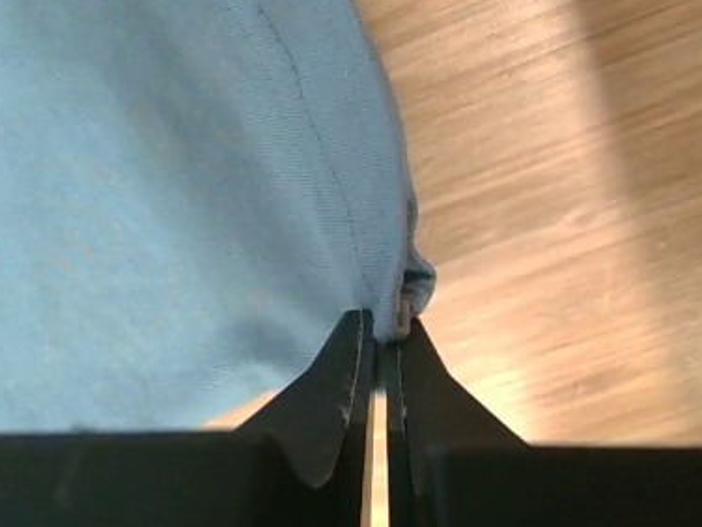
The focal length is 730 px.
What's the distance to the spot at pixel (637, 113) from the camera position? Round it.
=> Around 14 cm
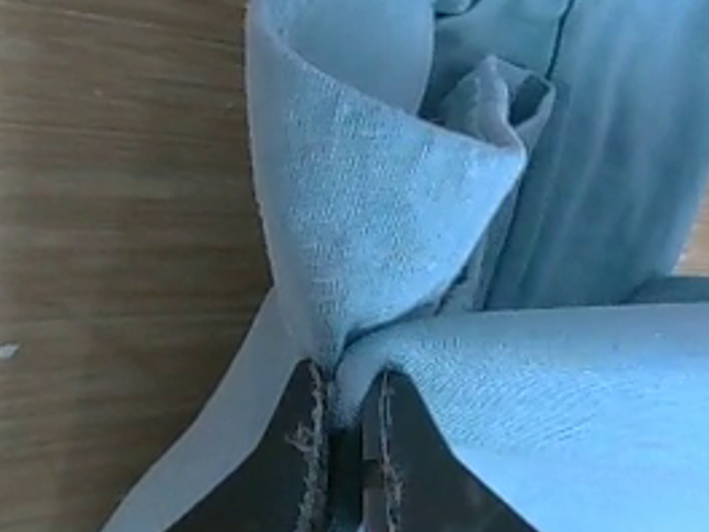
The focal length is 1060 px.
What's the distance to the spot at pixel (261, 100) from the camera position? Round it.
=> Around 15 cm
